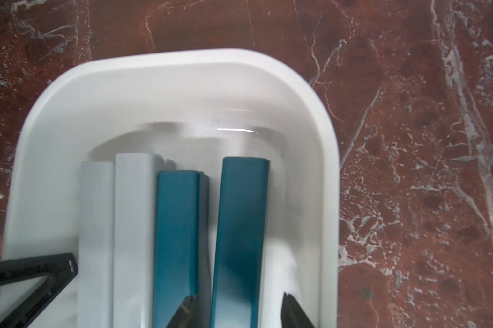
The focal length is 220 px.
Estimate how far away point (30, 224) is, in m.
0.123
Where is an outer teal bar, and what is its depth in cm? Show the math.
Pixel: (242, 228)
Edges: (214, 266), (261, 270)
Span in the image = √((261 - 214)² + (270 - 266)²) = 47 px
Real span ≈ 2.7 cm
Depth = focal length × real span / span in the image = 220 × 2.7 / 47 = 12.6 cm
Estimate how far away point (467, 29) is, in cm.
15.2
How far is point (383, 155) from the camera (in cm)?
15.4
